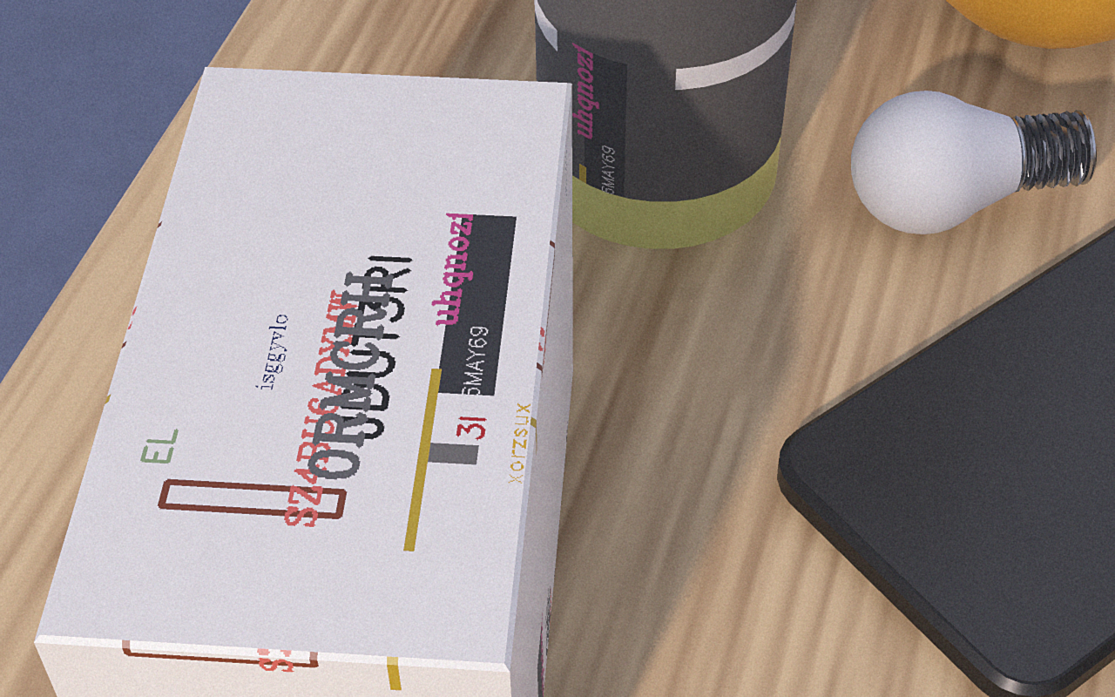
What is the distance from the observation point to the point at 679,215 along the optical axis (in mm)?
405

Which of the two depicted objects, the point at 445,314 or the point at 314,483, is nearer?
the point at 314,483

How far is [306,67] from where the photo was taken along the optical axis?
453 mm

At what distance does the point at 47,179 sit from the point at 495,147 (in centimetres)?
136.3

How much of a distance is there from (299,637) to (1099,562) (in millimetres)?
167

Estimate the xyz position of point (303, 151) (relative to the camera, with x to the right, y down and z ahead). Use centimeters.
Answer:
(-4.3, -3.4, 31.6)

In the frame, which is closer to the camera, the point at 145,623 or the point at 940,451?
the point at 145,623

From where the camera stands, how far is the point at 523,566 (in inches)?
10.49

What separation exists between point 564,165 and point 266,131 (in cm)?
5.2

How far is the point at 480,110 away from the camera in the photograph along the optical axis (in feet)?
1.056

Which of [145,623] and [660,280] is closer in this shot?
[145,623]

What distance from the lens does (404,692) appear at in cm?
25.7

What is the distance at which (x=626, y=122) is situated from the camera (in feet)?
1.263

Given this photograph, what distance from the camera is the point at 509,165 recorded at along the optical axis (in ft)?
1.027

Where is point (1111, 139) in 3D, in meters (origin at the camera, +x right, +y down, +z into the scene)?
(0.130, -0.049, 0.434)

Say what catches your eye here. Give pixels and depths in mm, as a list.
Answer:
- bulb [961,159]: 392 mm

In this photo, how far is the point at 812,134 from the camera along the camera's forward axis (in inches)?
17.16

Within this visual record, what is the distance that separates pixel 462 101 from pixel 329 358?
61mm
